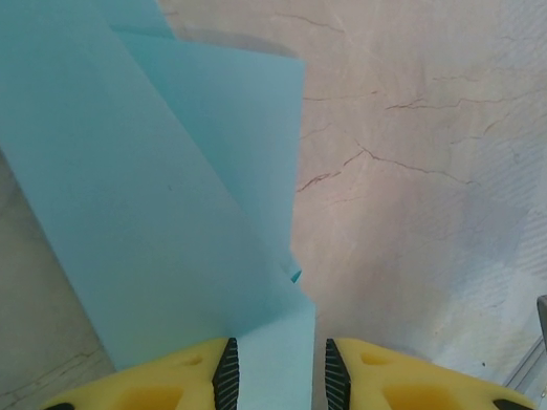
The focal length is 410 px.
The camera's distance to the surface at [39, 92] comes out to 6.3 cm.
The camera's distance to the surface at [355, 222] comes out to 13.6 cm.
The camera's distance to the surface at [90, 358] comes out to 8.4 cm.
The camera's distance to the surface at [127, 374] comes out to 7.2 cm.
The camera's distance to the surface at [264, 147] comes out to 9.9 cm.
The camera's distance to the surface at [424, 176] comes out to 15.9 cm.
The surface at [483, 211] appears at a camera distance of 21.2 cm.
